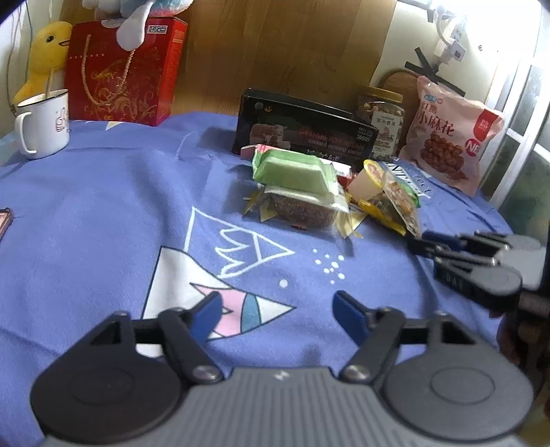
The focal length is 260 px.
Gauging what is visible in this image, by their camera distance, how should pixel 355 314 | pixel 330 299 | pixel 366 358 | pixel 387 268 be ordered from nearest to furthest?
pixel 366 358
pixel 355 314
pixel 330 299
pixel 387 268

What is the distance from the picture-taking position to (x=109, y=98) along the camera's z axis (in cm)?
30.8

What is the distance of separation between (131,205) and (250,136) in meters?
0.186

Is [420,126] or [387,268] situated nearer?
[387,268]

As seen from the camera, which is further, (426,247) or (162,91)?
(162,91)

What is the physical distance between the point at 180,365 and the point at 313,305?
12.5 centimetres

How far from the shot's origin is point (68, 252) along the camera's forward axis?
0.475ft

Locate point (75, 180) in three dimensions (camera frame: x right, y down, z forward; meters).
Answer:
(-0.220, -0.060, 0.203)

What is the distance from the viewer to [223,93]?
45.8 cm

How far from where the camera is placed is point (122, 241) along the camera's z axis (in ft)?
0.556

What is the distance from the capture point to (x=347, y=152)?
34.7 centimetres

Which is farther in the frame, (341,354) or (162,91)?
(162,91)

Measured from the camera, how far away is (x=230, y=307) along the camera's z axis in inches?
6.25

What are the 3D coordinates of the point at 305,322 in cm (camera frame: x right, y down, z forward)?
(1.6, 5.8, 16.5)

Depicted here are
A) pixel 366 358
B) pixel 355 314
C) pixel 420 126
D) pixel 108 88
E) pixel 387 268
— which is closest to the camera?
pixel 366 358

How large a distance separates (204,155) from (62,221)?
18.8cm

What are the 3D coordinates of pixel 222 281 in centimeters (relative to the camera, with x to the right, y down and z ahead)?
(-4.1, 3.1, 17.2)

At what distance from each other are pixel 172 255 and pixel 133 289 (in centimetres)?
3.9

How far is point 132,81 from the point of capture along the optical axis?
0.304 m

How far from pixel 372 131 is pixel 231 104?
30.5 centimetres

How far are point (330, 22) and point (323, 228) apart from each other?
1.457 feet

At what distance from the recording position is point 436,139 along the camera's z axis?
1.538 ft

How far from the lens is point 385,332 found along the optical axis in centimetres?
7.9
